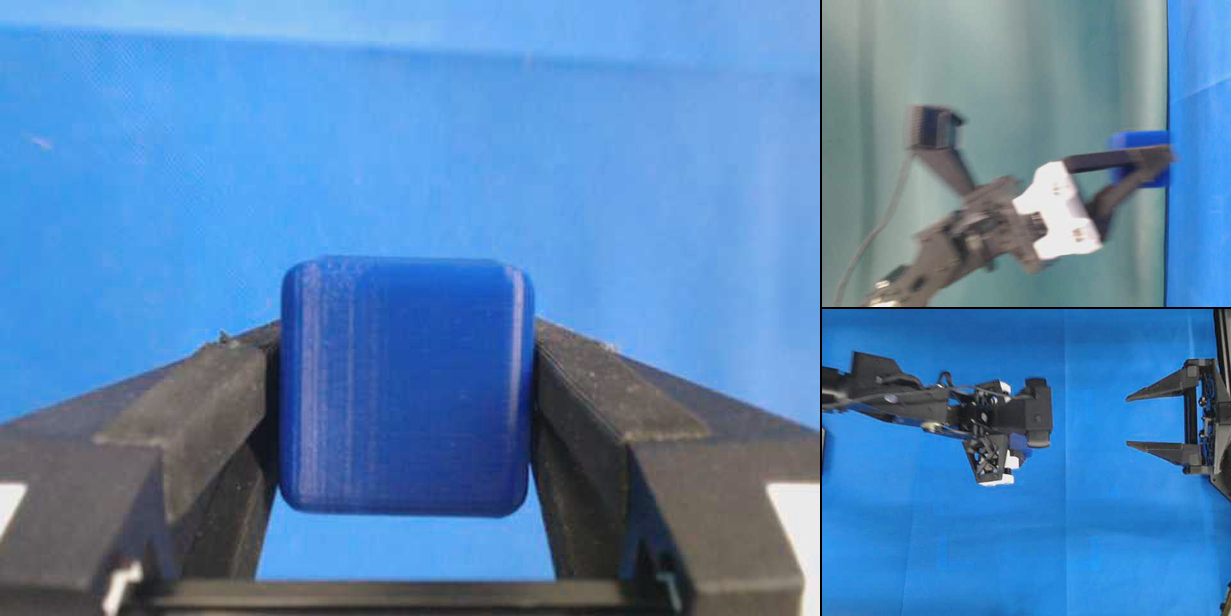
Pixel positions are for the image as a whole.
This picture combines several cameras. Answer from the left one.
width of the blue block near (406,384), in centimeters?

4.0

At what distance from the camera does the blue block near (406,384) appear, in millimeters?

126

